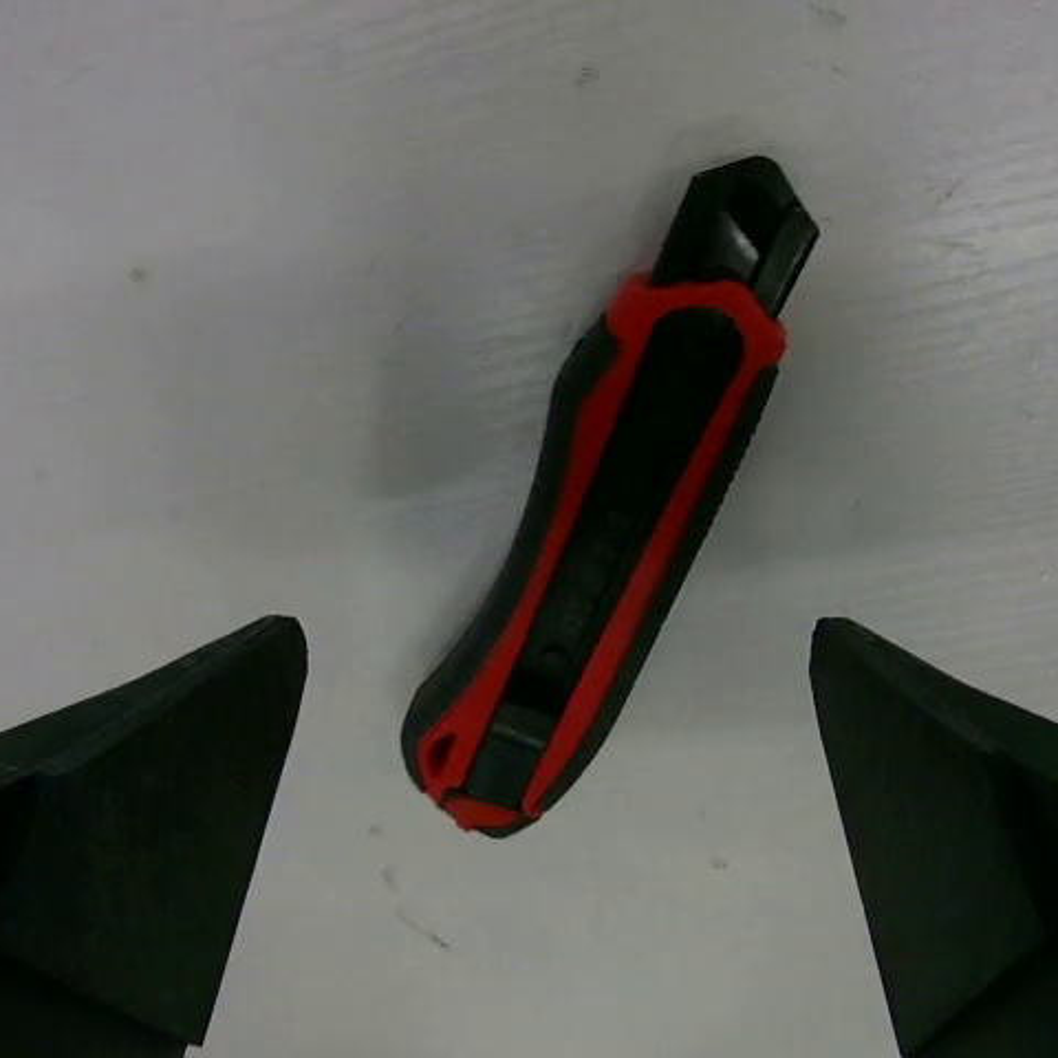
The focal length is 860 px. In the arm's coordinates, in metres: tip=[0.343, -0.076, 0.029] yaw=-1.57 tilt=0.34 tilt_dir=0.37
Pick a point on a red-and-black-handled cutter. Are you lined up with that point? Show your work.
Red-and-black-handled cutter: at (616, 532)
Spot straight below the gripper: (565, 588)
Error right in the picture ≈ 0.009 m
Error up in the picture ≈ 0.013 m
Picture right, in the arm's axes = (cos(yaw), sin(yaw)) = (cos(-1.57), sin(-1.57)) = (0.001, -1.000)
Picture up, in the arm's axes = (-sin(yaw), cos(yaw)) = (1.000, 0.001)
Move = error right · picture right + error up · picture up = 0.009 · (0.001, -1.000) + 0.013 · (1.000, 0.001) = (0.013, -0.009) m
New position = tip + move = (0.343, -0.076) + (0.013, -0.009) = (0.356, -0.085) m
Length of the move = √(0.013² + (-0.009)²) = 0.016 m
Lined up (within 0.02 m)? 0.016 < 0.02, so yes
